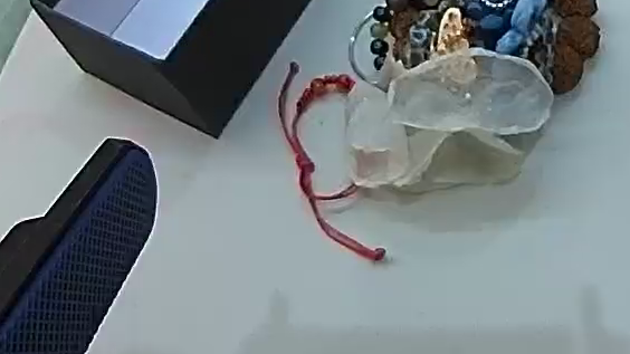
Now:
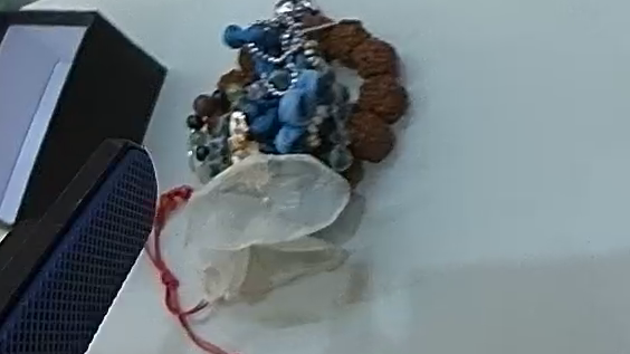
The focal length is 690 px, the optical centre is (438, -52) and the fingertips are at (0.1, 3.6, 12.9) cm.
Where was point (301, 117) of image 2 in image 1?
[528, 26]
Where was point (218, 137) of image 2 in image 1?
[422, 29]
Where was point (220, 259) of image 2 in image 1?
[403, 142]
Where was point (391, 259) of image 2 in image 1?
[555, 187]
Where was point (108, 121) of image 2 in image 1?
out of view
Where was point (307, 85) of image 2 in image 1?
out of view
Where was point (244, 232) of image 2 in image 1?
[444, 120]
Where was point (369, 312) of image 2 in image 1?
[518, 233]
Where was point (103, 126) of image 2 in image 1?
out of view
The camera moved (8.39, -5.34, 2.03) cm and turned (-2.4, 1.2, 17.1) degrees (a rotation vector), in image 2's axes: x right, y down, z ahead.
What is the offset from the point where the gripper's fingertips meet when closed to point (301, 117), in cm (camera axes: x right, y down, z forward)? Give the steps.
Match in image 1: (528, 26)
Lens distortion: small
Without the rotation = (528, 26) rotated by (2.4, -1.2, -17.1) degrees = (528, -30)
Disparity in x = 528 − 301 = 227 px
Pixels from centre = 528 − 438 = 90 px
Depth = (focal length × move right − pixels from centre × move ahead) / disparity = (690 × 8.39 − 90 × 2.03) / 227 = (5789.1 − 182.7) / 227 = 5606.4 / 227 = 24.7 cm
Right of the camera ≈ -5.1 cm
Down from the camera ≈ 6.2 cm
Offset = (right, down, depth) − fingertips = (-5.1, 6.2, 24.7) − (0.1, 3.6, 12.9) = (-5.2, 2.6, 11.8) cm
Between the fingers? no
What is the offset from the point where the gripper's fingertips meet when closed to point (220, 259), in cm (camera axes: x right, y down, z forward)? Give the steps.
Match in image 1: (403, 142)
Lens distortion: too large to triangulate
Depth by eye ≈ 23.5 cm
Right of the camera ≈ -8.3 cm
Down from the camera ≈ 11.9 cm
Offset = (right, down, depth) − fingertips = (-8.3, 11.9, 23.5) − (0.1, 3.6, 12.9) = (-8.4, 8.3, 10.6) cm
Between the fingers? no
